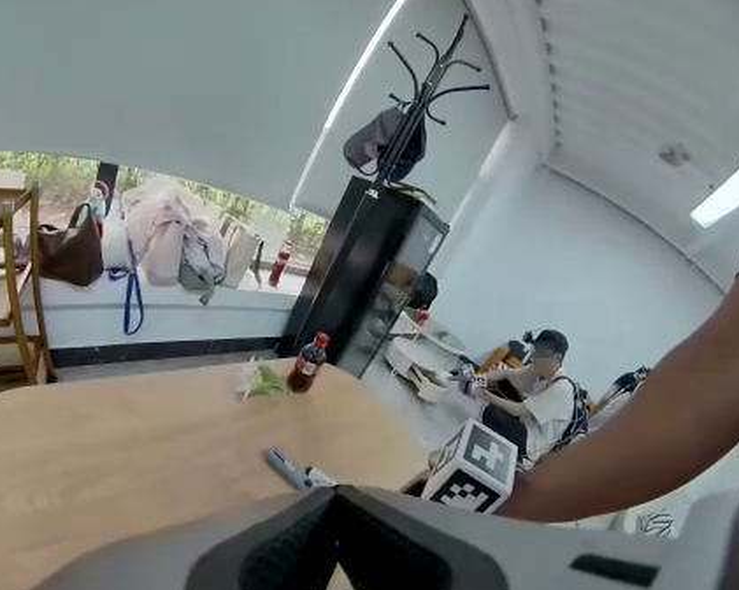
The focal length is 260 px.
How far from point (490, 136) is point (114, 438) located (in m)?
3.11

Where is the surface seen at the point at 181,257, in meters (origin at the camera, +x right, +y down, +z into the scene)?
(-0.687, -0.169, 0.854)

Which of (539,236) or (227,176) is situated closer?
(227,176)

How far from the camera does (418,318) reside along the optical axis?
214.2 centimetres

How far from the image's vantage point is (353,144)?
3.214ft

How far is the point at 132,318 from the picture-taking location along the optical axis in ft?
2.56

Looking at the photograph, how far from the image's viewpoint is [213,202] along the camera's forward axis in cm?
110.2

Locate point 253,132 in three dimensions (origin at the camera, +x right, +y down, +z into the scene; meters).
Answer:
(-0.461, -0.713, 1.017)

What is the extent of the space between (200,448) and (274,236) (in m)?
1.29

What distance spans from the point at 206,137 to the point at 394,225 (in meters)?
0.84

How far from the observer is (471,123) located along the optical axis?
2.03 metres

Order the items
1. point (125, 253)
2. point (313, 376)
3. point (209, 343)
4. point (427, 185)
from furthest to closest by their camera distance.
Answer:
point (427, 185)
point (209, 343)
point (125, 253)
point (313, 376)

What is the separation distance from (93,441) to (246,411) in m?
0.29

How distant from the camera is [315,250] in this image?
175.4cm

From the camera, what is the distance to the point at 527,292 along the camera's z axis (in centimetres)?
312.7

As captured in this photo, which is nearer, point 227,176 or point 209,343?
point 227,176

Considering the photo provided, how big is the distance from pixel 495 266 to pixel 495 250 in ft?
0.66

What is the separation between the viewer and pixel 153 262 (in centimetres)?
79.0

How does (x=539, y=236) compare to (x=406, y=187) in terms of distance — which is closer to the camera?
(x=406, y=187)

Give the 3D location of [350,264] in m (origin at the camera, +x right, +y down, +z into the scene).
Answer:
(-0.077, -0.127, 1.098)

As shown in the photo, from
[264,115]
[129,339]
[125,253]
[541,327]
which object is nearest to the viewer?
[125,253]

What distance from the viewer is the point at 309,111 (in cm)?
114.2

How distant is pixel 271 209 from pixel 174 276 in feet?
2.15
